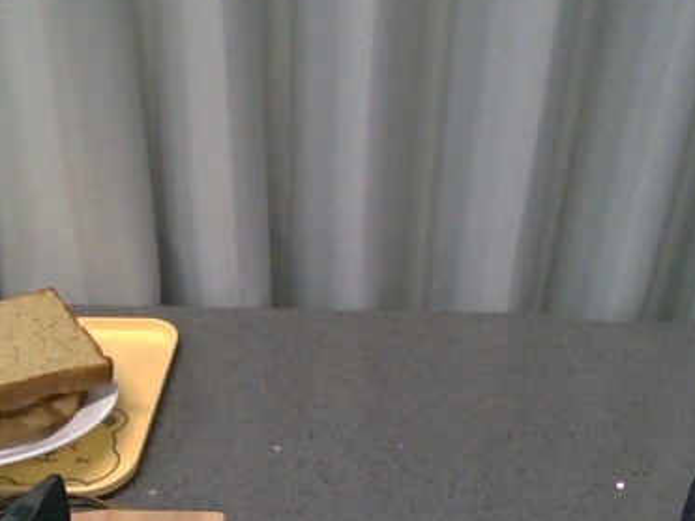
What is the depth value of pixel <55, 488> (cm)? Pixel <55, 488> sits about 9.0 centimeters away.
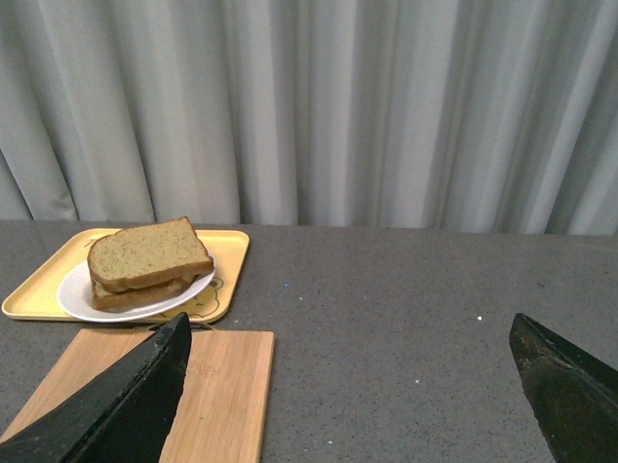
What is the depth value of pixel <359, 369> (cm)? Pixel <359, 369> sits about 43.8 centimeters away.
